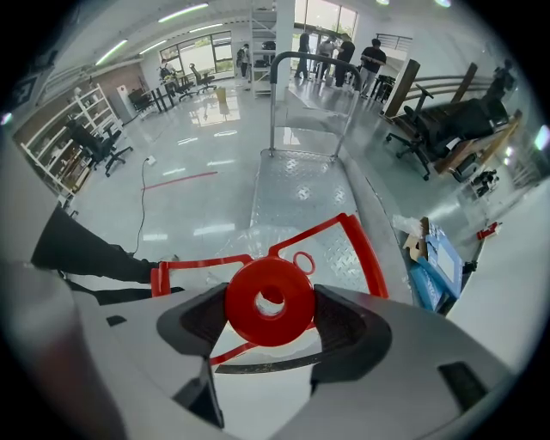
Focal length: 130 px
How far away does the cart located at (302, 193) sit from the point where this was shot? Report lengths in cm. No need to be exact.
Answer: 74 cm
